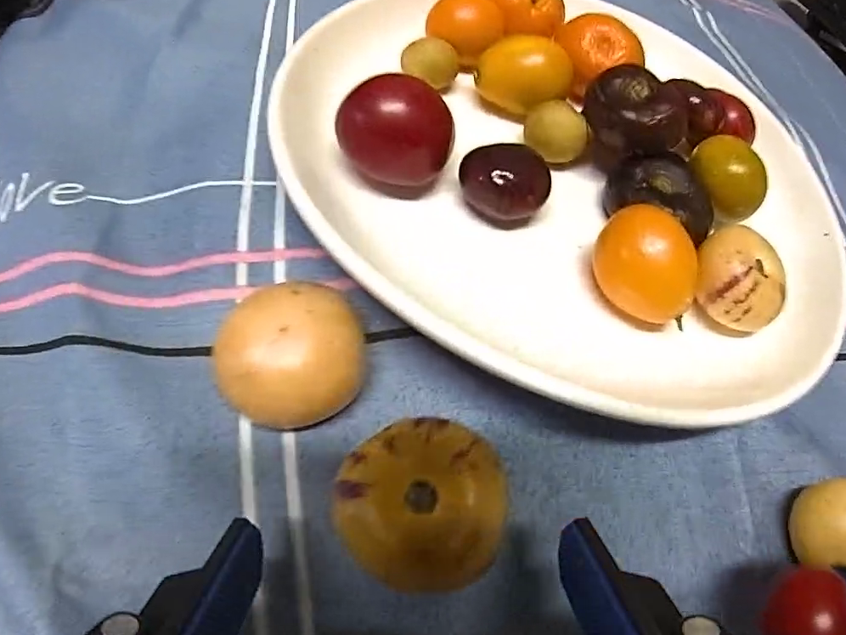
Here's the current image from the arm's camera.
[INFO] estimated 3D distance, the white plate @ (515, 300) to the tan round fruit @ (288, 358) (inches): 3
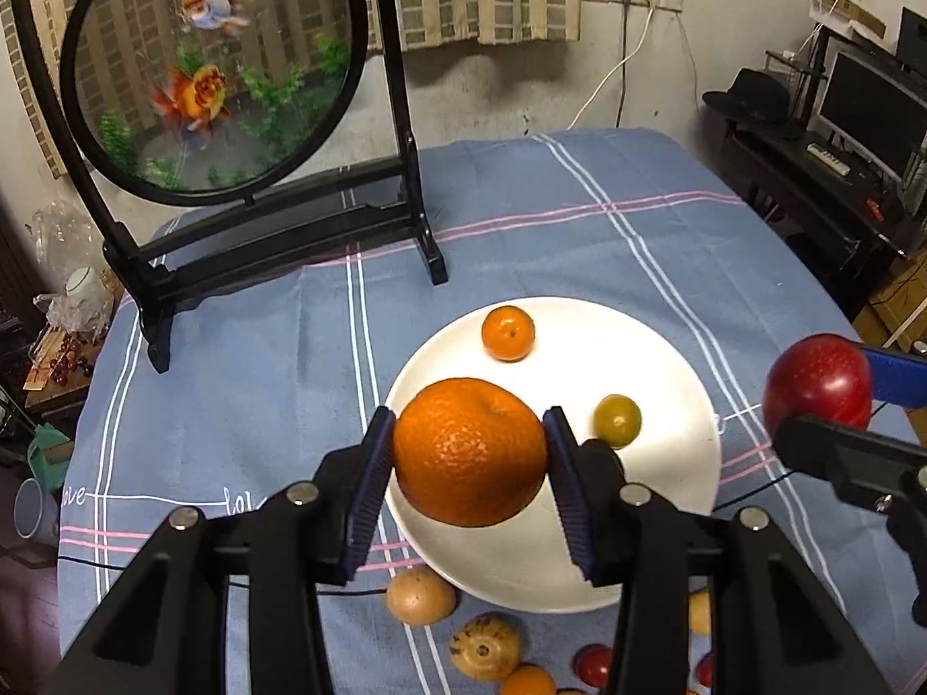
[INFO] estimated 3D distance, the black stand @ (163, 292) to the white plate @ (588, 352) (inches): 18
